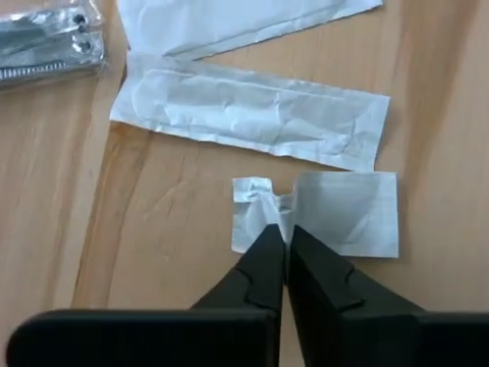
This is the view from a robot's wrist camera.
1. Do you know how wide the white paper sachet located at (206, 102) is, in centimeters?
The true width of the white paper sachet located at (206, 102) is 2.1 cm.
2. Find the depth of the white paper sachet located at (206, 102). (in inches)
The camera is separated from the white paper sachet located at (206, 102) by 3.7 in.
